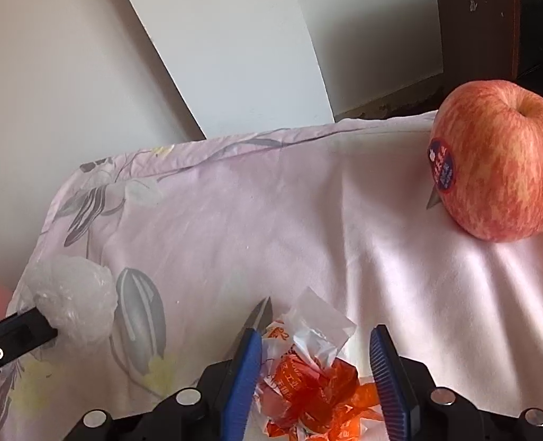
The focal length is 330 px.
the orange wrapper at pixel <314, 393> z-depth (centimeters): 11
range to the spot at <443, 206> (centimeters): 16
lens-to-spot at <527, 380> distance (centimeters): 9
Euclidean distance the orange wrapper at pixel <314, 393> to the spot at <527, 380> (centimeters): 9
